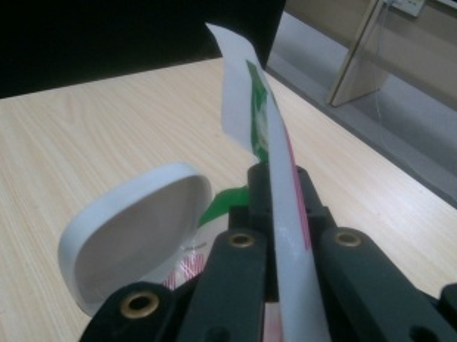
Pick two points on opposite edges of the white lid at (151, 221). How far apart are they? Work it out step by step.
Actual size ~ 7.2 cm
Endpoints: (63, 276), (209, 187)
Size in pixels = sqrt((209 - 63)**2 + (276 - 187)**2) = 171 px
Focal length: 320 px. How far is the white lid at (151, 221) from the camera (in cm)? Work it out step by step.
Distance from the camera = focal length * actual size / size in pixels = 320 * 7.2 / 171 = 13.5 cm
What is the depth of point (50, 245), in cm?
28.9
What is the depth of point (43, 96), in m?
0.428
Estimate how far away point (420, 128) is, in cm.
192.9
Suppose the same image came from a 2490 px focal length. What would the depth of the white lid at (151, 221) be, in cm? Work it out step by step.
Distance from the camera = focal length * actual size / size in pixels = 2490 * 7.2 / 171 = 104.8 cm
